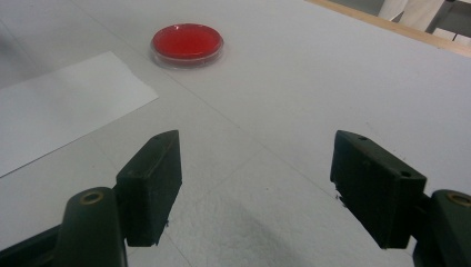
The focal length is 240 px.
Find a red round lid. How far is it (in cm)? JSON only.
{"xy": [183, 41], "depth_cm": 26.7}
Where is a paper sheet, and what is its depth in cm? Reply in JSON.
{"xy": [58, 106], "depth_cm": 20.6}
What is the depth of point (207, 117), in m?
0.205
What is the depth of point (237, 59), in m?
0.269
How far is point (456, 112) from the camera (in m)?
0.222
